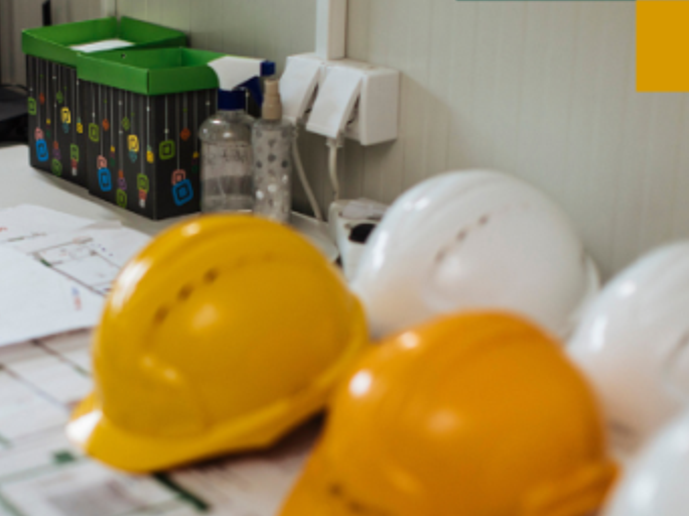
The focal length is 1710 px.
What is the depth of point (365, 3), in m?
1.955
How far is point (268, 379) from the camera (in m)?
1.427
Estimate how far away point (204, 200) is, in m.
2.032
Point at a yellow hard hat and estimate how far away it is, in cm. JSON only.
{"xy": [446, 462], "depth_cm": 129.0}
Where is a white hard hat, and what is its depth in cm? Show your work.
Location: (474, 254)
Opposite edges: (361, 259), (585, 252)
Size in the image = sqrt((585 - 361)^2 + (259 - 252)^2) = 224 px
True size: about 19.9 cm
Distance = focal length * true size / size in the image = 1710 * 19.9 / 224 = 151.9 cm
